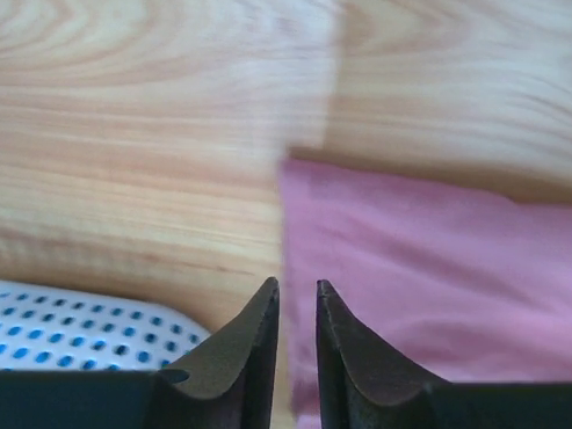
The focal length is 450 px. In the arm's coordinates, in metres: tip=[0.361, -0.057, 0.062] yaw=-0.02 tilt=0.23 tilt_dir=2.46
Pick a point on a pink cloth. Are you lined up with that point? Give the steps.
Pink cloth: at (486, 288)
Spot straight below the gripper: (319, 198)
Error right in the picture: about 0.079 m
Error up in the picture: about -0.045 m
Picture right, in the arm's axes = (cos(yaw), sin(yaw)) = (cos(-0.02), sin(-0.02)) = (1.000, -0.020)
Picture up, in the arm's axes = (-sin(yaw), cos(yaw)) = (0.020, 1.000)
Move = error right * picture right + error up * picture up = 0.079 * (1.000, -0.020) + (-0.045) * (0.020, 1.000) = (0.078, -0.047) m
Target = tip + move = (0.361, -0.057) + (0.078, -0.047) = (0.439, -0.104) m
Length of the move = sqrt(0.078^2 + (-0.047)^2) = 0.091 m
Lined up (within 0.02 m)? 0.091 >= 0.02, so no
